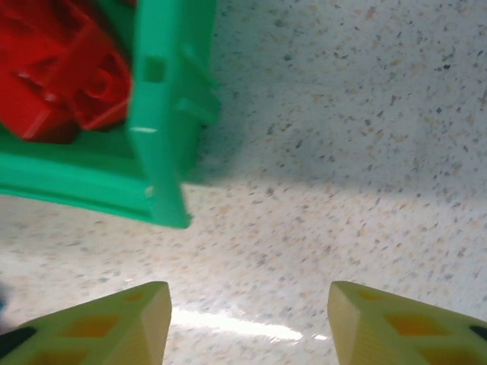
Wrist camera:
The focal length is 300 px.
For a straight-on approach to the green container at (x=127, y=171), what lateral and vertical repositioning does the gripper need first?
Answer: left 0.051 m and up 0.022 m
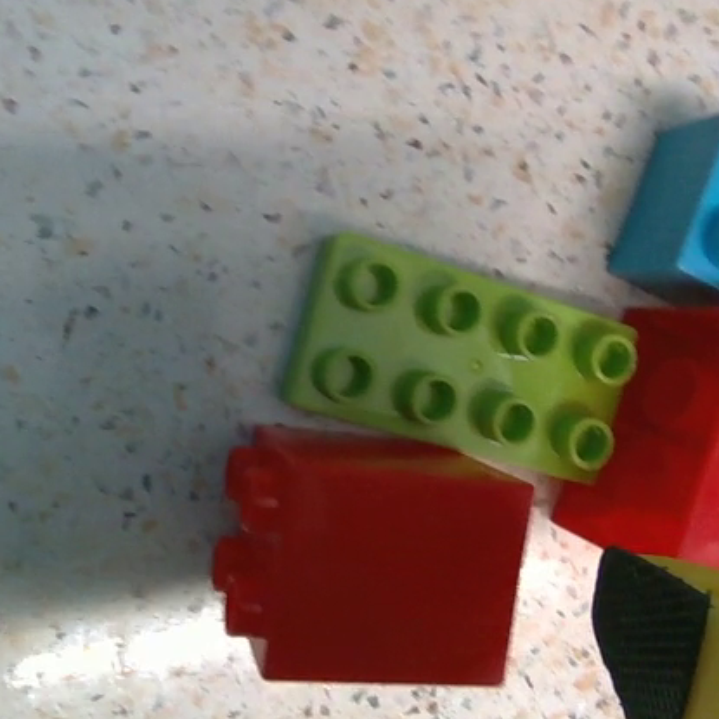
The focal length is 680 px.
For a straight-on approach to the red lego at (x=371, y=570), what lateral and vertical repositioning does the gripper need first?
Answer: right 0.011 m and up 0.001 m
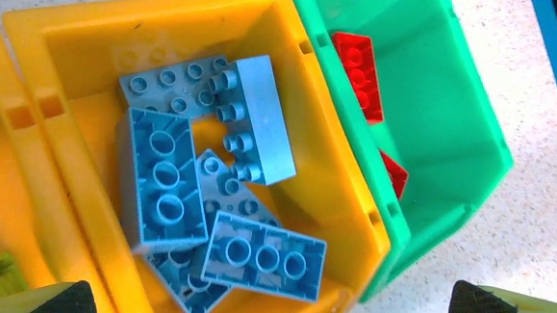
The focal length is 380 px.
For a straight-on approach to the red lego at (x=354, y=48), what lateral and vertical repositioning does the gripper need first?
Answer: right 0.057 m and up 0.026 m
